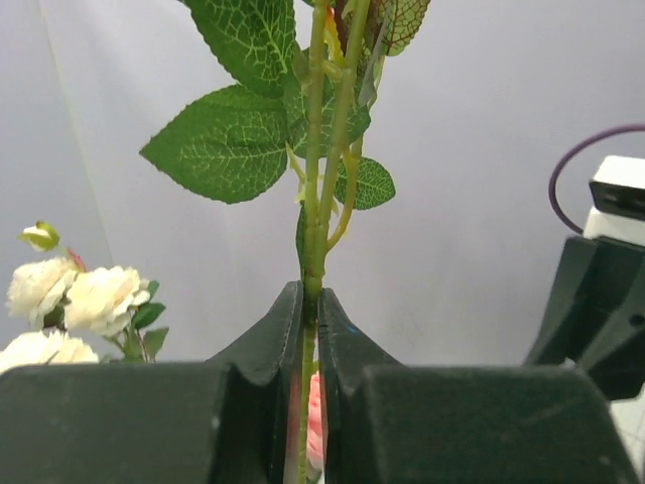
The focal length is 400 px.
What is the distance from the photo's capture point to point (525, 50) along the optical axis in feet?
1.901

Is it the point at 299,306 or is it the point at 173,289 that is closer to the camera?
the point at 299,306

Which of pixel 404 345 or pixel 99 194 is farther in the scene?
pixel 404 345

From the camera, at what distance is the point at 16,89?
598 millimetres

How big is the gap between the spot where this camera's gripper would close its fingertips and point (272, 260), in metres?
0.605

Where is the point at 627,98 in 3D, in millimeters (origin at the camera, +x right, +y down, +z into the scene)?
(472, -222, 590)

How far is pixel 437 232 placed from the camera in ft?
2.297

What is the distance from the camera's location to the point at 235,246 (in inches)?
29.33

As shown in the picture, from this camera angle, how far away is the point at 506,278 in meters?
0.723

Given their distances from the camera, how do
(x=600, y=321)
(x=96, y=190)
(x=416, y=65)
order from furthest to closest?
1. (x=96, y=190)
2. (x=416, y=65)
3. (x=600, y=321)

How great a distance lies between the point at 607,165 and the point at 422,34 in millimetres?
409

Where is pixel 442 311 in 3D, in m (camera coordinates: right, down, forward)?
(0.247, 0.126, 0.759)

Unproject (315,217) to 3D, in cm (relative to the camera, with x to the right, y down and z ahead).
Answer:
(0.0, -0.9, 13.1)

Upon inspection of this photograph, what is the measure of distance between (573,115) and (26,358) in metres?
0.742

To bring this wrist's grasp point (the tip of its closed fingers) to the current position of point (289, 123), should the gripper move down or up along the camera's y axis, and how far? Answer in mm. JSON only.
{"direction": "up", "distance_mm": 55}

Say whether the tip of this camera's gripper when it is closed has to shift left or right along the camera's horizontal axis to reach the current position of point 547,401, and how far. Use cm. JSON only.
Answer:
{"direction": "right", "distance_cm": 2.0}

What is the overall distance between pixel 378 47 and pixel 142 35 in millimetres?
653

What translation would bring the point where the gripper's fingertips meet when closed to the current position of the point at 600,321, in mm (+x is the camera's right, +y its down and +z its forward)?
(210, 37, 137)

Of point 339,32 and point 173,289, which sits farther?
point 173,289

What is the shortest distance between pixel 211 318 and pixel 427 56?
617 millimetres

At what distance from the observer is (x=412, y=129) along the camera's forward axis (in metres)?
0.638

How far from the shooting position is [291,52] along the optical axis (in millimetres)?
113

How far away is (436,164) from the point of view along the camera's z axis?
65.7 centimetres

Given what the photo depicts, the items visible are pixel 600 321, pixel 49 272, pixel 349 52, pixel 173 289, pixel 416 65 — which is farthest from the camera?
pixel 173 289

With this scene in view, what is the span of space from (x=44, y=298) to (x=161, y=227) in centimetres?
38.5

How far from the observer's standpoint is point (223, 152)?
0.116 m

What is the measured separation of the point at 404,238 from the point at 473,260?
0.133 meters
